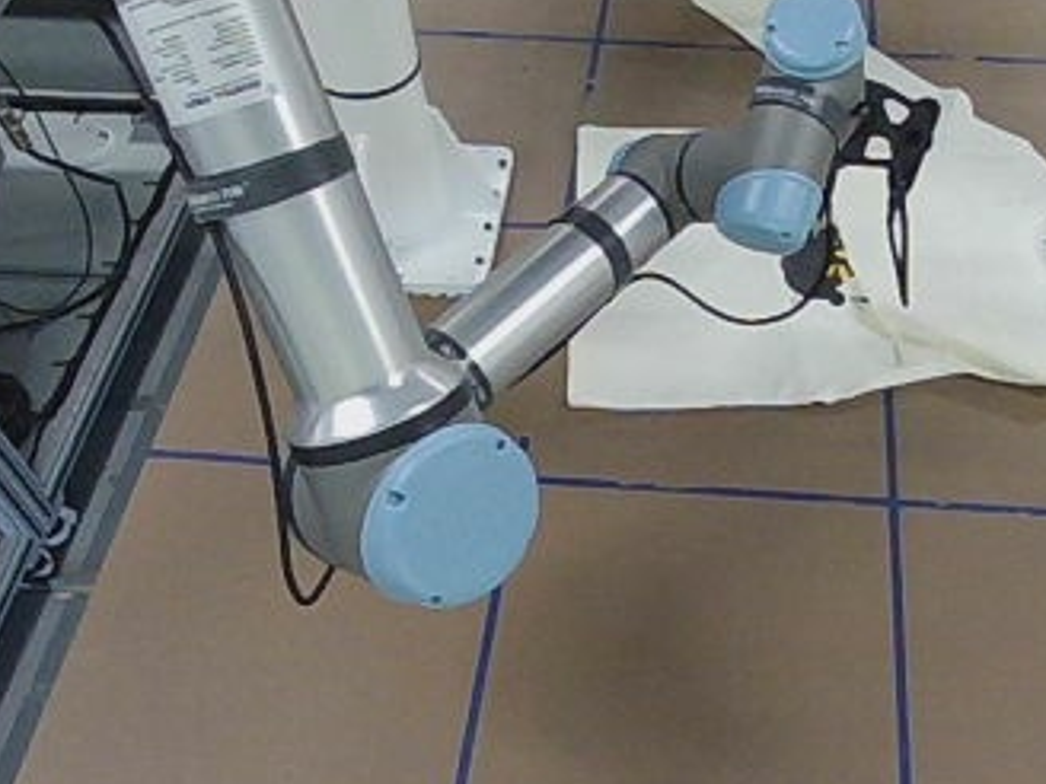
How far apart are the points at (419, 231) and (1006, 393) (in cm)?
72.8
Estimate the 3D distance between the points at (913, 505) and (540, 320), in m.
0.502
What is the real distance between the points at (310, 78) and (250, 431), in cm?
71.6
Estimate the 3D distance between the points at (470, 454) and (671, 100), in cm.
108.4
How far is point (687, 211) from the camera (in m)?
0.971
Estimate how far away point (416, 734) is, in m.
1.084
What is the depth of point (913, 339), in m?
1.351
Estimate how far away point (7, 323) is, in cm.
237.8
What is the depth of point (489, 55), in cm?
168.8
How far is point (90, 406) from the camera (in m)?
2.273
